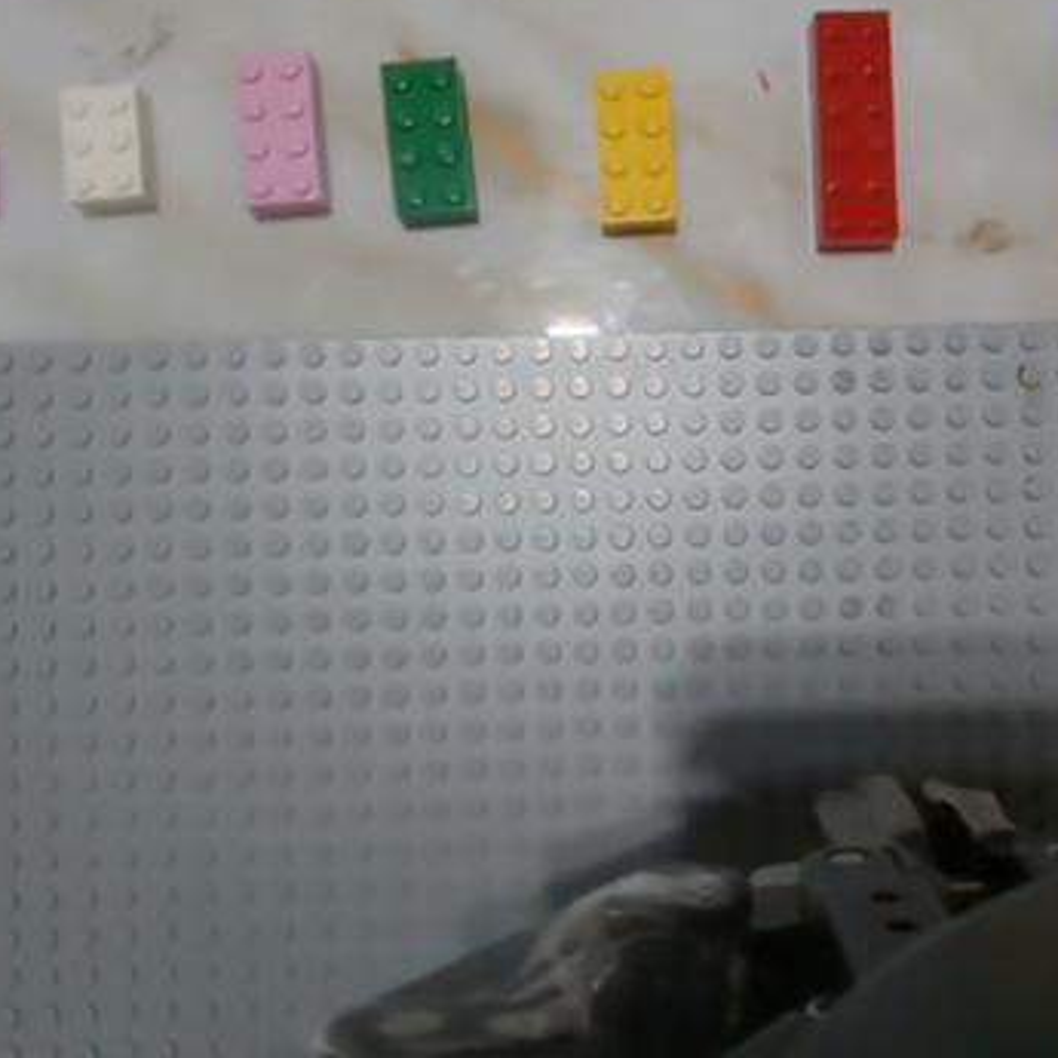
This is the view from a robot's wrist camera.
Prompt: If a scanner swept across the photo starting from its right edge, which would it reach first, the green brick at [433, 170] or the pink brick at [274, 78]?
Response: the green brick

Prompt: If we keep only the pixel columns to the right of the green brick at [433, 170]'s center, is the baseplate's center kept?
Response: no

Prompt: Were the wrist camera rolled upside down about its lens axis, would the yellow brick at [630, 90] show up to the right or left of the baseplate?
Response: left

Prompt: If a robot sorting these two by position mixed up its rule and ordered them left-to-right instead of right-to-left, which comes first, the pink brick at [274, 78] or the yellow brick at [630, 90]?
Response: the pink brick

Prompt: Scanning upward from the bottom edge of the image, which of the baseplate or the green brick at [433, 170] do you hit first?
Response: the baseplate

